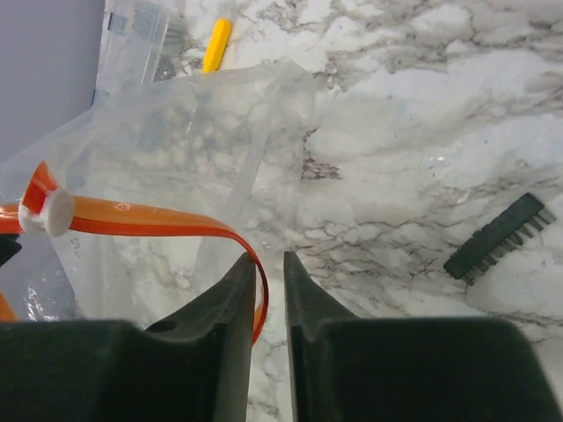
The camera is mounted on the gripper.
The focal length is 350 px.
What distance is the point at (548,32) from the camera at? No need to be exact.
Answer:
9 inches
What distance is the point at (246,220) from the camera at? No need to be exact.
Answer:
16 inches
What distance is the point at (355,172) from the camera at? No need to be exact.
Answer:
12 inches
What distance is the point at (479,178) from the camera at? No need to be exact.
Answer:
10 inches
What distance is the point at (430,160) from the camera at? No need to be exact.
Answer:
11 inches
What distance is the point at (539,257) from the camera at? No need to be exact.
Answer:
9 inches
